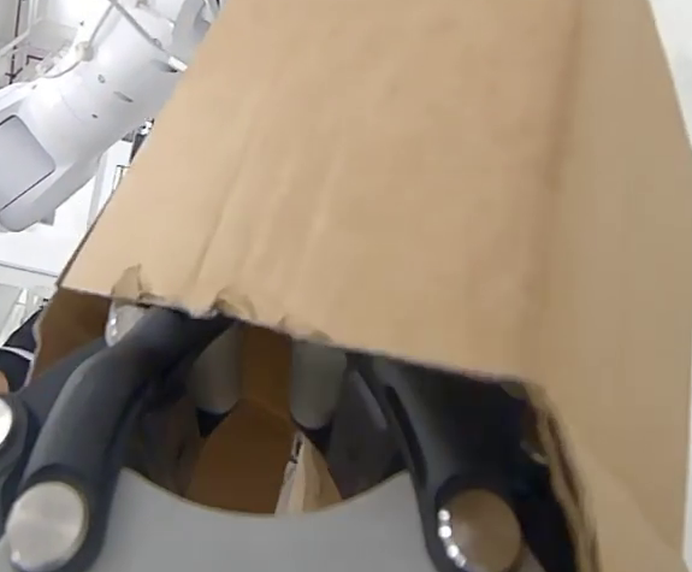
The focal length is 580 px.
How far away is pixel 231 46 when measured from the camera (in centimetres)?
10.4

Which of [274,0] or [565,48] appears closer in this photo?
[565,48]

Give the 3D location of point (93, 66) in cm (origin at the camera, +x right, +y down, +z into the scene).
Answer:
(-17.7, -14.5, 36.0)

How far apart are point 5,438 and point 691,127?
291 millimetres

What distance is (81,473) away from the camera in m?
0.065

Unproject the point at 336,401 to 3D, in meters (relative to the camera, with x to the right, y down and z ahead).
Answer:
(-0.002, 0.016, 0.087)

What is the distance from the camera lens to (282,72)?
0.295ft

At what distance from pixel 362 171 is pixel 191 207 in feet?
0.095

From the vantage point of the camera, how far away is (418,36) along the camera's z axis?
76mm

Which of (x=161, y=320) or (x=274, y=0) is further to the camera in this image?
(x=274, y=0)

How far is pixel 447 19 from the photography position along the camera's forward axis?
74 millimetres

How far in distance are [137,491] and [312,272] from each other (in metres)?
0.030

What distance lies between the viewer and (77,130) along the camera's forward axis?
407 millimetres

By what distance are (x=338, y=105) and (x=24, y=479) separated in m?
0.058

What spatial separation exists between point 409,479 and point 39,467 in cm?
3.9

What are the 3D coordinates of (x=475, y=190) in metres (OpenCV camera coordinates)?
(0.013, -0.010, 0.063)

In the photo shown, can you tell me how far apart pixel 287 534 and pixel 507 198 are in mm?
41

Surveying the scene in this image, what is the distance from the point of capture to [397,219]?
0.066 metres

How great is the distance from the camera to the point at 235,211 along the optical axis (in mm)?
80

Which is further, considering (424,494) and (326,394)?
(326,394)

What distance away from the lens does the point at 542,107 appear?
6.3 centimetres
